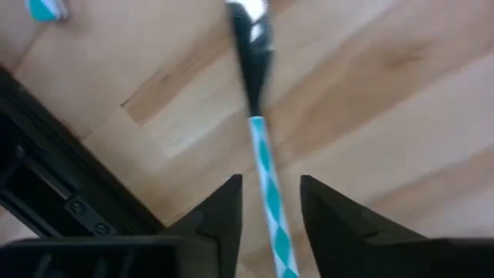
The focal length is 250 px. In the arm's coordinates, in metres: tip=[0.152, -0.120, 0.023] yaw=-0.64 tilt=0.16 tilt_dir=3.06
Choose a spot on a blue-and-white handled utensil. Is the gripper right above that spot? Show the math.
Blue-and-white handled utensil: pixel (263, 157)
Going straight down, the gripper lands at: (276, 148)
Error right in the picture ≈ -0.007 m
Error up in the picture ≈ -0.004 m
Picture right, in the arm's axes = (cos(yaw), sin(yaw)) = (cos(-0.64), sin(-0.64)) = (0.802, -0.597)
Picture up, in the arm's axes = (-sin(yaw), cos(yaw)) = (0.597, 0.802)
Move = error right × picture right + error up × picture up = -0.007 × (0.802, -0.597) + (-0.004) × (0.597, 0.802) = (-0.008, 0.001) m
Goal = tip + move = (0.152, -0.120) + (-0.008, 0.001) = (0.144, -0.119) m
Length of the move = √((-0.008)² + 0.001²) = 0.008 m
Lined up (within 0.02 m)? 0.008 < 0.02, so yes
